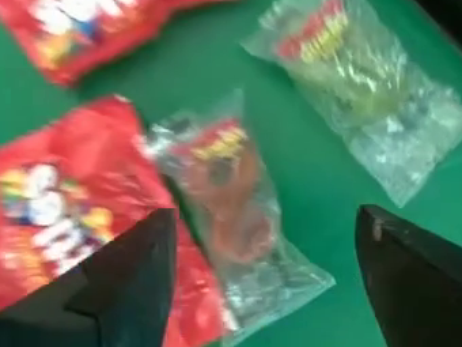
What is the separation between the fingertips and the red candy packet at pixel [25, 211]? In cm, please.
8 cm.
